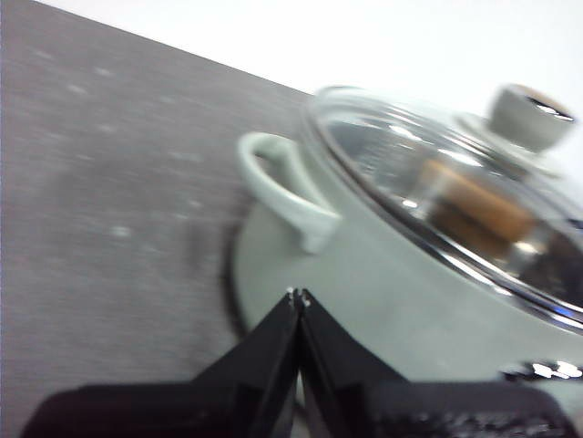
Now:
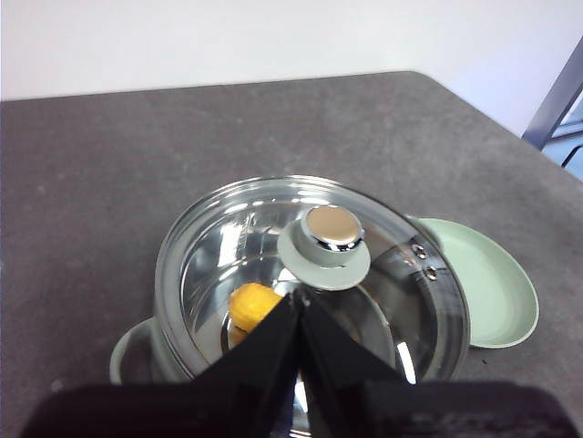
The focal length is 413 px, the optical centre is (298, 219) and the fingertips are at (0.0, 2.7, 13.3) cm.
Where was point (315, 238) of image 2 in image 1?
[529, 98]
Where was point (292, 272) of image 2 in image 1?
[486, 139]
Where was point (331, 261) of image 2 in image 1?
[538, 130]
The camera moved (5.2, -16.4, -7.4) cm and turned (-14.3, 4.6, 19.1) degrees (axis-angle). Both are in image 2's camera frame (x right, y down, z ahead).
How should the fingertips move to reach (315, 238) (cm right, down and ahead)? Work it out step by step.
In image 1: (529, 98)
Lens distortion: small
Corrected for the turn = (529, 98) rotated by (14.3, -4.6, -19.1) degrees = (441, -90)
Parallax in y = -90 - 238 = -328 px
Pixels from centre = -90 - 219 = -309 px
Depth = (focal length * move down - pixels from centre * move ahead) / parallax = (413 * (-16.4) - (-309) * (-7.4)) / (-328) = (-6773.2 - 2286.6) / (-328) = -9059.8 / (-328) = 27.6 cm
Right of the camera = (x - centre x) * depth / focal length = (315 - 298) * 27.6 / 413 = 1.1 cm
Down from the camera = (y - centre y) * depth / focal length = (238 - 219) * 27.6 / 413 = 1.3 cm
Offset = (right, down, depth) - fingertips = (1.1, 1.3, 27.6) - (0.0, 2.7, 13.3) = (1.1, -1.4, 14.3) cm
Between the fingers? no
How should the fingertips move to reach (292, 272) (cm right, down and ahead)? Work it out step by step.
In image 1: (486, 139)
Lens distortion: small
Corrected for the turn = (486, 139) rotated by (14.3, -4.6, -19.1) degrees = (408, -28)
Parallax in y = -28 - 272 = -300 px
Pixels from centre = -28 - 219 = -247 px
Depth = (focal length * move down - pixels from centre * move ahead) / parallax = (413 * (-16.4) - (-247) * (-7.4)) / (-300) = (-6773.2 - 1827.8) / (-300) = -8601 / (-300) = 28.7 cm
Right of the camera = (x - centre x) * depth / focal length = (292 - 298) * 28.7 / 413 = -0.4 cm
Down from the camera = (y - centre y) * depth / focal length = (272 - 219) * 28.7 / 413 = 3.7 cm
Offset = (right, down, depth) - fingertips = (-0.4, 3.7, 28.7) - (0.0, 2.7, 13.3) = (-0.4, 1.0, 15.4) cm
Between the fingers? no
